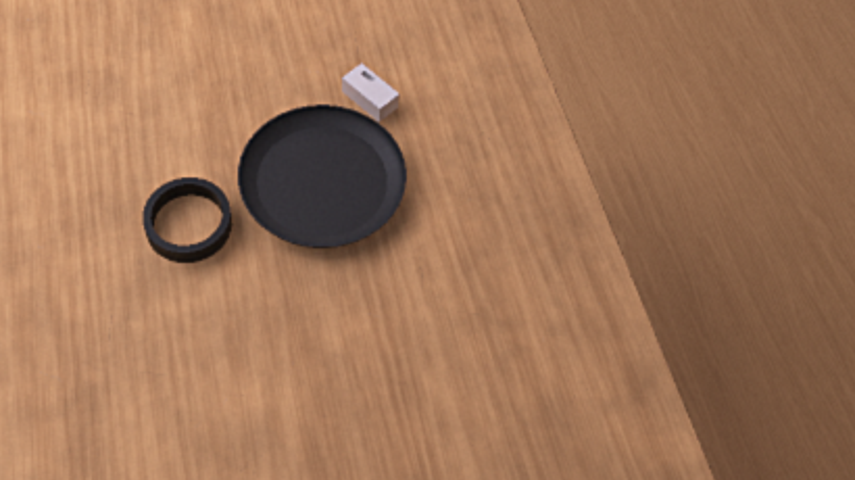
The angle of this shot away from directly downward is 30°.
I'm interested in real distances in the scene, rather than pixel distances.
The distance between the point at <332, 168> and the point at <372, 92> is 4.1 inches.
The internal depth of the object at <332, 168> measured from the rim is 0.6 inches.
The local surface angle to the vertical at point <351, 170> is 90°.
